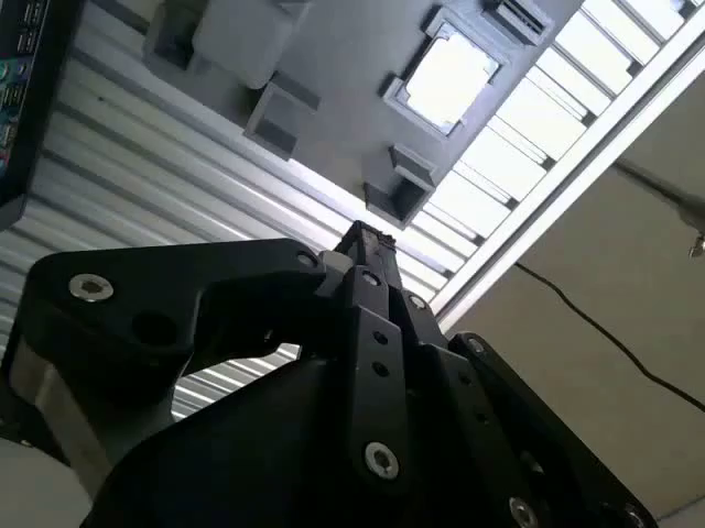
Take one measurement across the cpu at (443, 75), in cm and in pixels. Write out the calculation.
True size ≈ 4.4 cm
Opposite edges: (420, 60), (476, 97)
Size in the image = √((476 - 420)² + (97 - 60)²) = 67 px
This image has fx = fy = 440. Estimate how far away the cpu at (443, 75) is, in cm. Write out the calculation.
Depth = focal length × true size / size in the image = 440 × 4.4 / 67 = 28.9 cm
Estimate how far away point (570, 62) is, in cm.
29.2
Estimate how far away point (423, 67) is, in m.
0.27
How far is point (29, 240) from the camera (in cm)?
35.5
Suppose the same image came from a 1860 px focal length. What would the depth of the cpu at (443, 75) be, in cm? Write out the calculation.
Depth = focal length × true size / size in the image = 1860 × 4.4 / 67 = 122.1 cm
